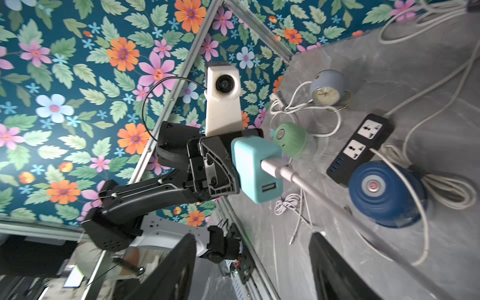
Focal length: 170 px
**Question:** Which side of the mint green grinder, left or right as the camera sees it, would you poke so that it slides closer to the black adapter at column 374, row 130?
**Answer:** Left.

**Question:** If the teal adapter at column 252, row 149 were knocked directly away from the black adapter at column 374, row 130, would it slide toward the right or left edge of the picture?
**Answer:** Left.

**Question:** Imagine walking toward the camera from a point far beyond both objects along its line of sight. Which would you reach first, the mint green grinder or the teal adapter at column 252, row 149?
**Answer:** The mint green grinder.

